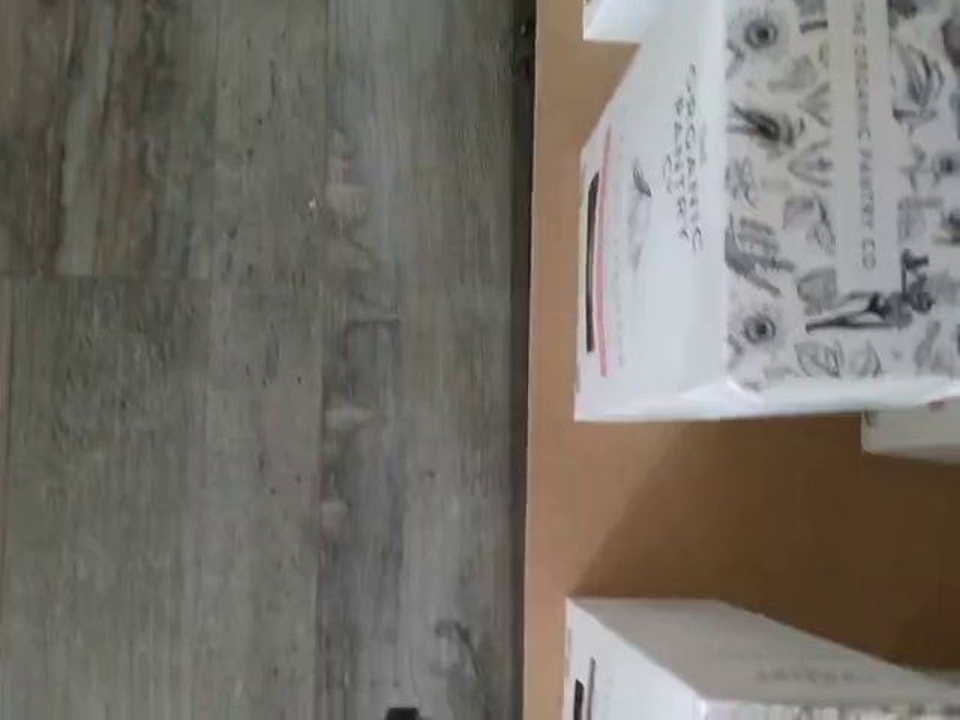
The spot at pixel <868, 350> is 0.185 meters above the work surface.
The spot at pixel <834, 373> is 0.184 meters above the work surface.
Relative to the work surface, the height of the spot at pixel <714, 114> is 0.178 meters.
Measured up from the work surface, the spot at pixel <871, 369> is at 0.185 meters.
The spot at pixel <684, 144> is 0.158 meters above the work surface.
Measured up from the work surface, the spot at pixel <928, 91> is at 0.182 meters.
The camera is 0.385 meters above the work surface.
